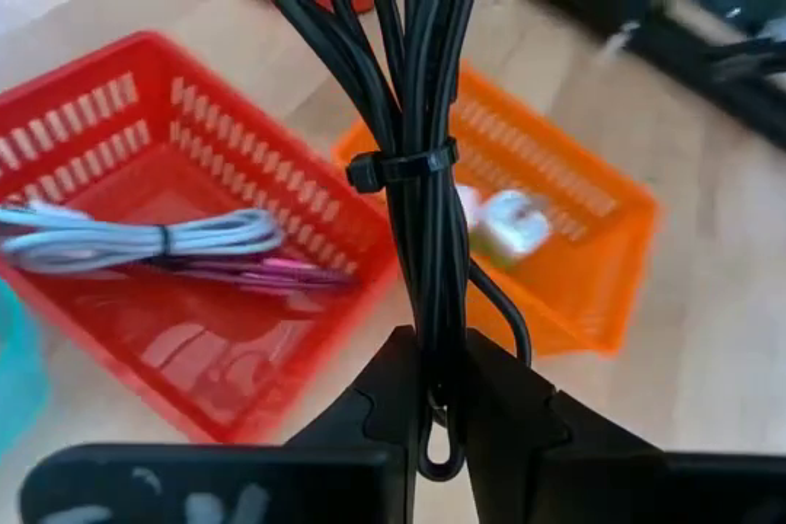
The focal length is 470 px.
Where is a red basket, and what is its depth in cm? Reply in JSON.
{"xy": [127, 139], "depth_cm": 22.6}
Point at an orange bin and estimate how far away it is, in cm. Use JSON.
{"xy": [569, 286], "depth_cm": 26.9}
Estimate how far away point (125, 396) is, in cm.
18.7
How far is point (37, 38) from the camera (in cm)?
25.6
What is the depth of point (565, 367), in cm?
26.0
